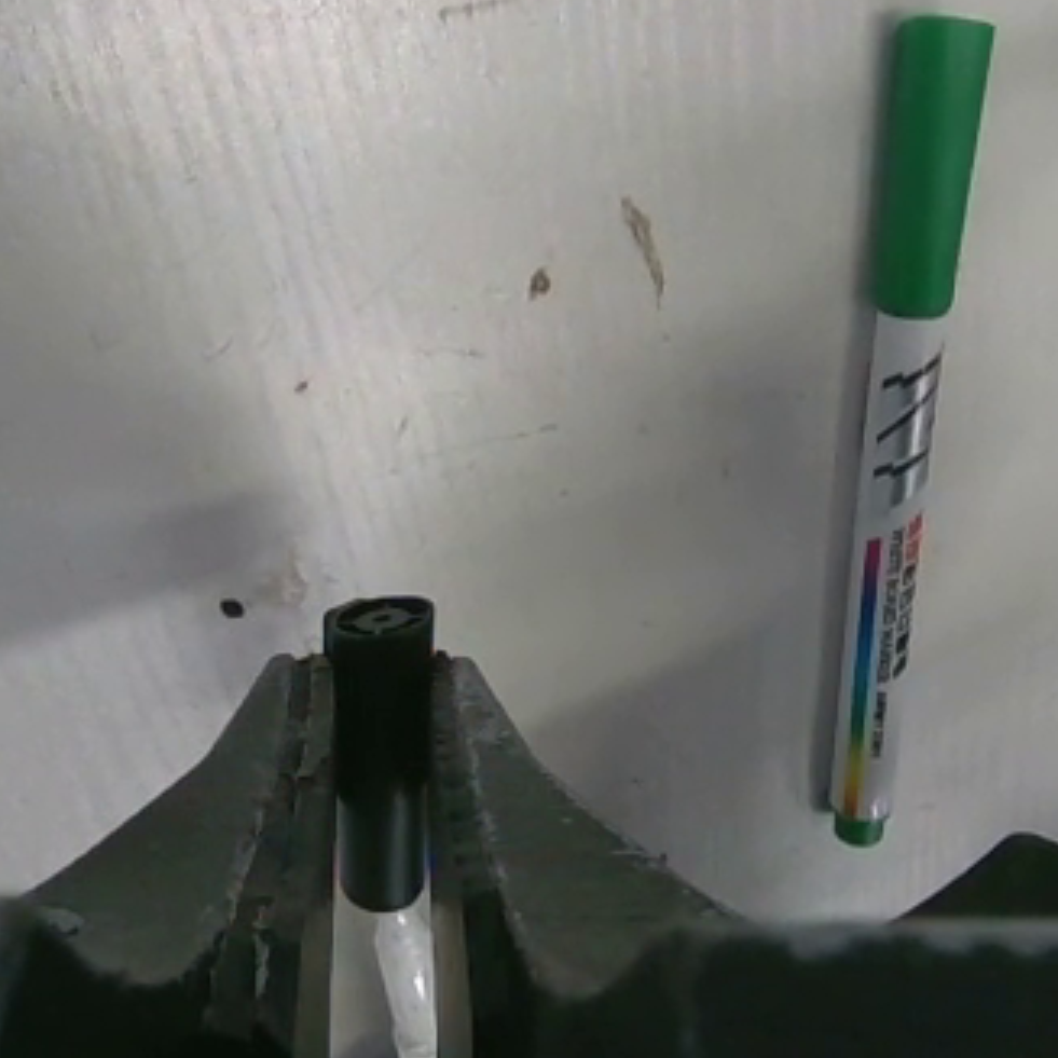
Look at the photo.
est. length of the green cap at 943,50 = 4 centimeters
the green cap at 943,50 measured width = 1 centimeter
the green cap at 943,50 depth value = 17 centimeters
